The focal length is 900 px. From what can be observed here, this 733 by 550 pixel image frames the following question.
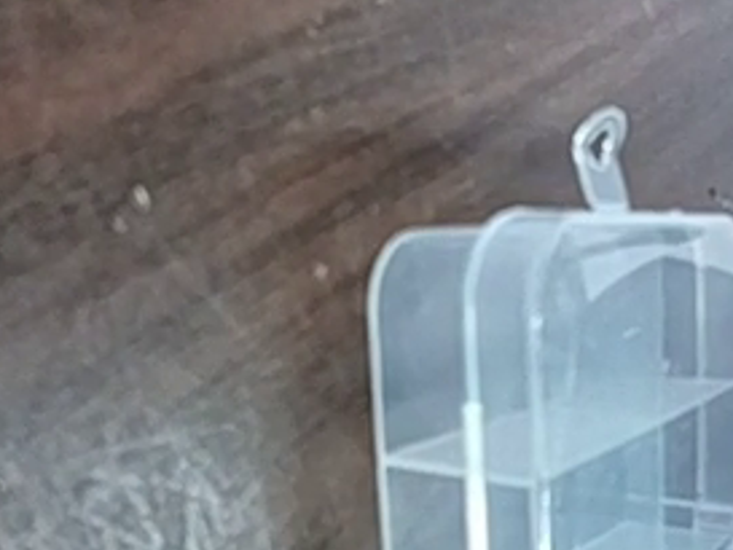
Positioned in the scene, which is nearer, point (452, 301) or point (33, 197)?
point (33, 197)

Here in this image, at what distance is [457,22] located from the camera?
10.9 centimetres

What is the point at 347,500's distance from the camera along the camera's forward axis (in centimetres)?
9.4

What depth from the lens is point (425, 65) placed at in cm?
10.5

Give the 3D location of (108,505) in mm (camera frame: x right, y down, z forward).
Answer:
(-22, 19, 72)

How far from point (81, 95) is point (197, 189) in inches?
0.56

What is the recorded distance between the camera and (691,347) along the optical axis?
118mm

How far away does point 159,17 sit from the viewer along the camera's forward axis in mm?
76

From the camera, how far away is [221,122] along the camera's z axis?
82mm

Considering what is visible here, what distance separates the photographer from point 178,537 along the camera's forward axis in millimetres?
78

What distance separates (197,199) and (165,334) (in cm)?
1.2

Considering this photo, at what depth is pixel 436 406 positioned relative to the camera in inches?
3.56

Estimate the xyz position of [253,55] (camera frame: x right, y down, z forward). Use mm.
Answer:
(-11, -21, 85)

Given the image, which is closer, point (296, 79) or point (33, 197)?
point (33, 197)

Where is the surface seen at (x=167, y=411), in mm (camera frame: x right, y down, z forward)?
(-17, 12, 77)

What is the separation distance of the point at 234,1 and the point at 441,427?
1.82 inches

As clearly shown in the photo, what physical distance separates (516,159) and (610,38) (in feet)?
0.124

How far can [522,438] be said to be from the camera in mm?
84

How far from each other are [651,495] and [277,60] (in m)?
0.078
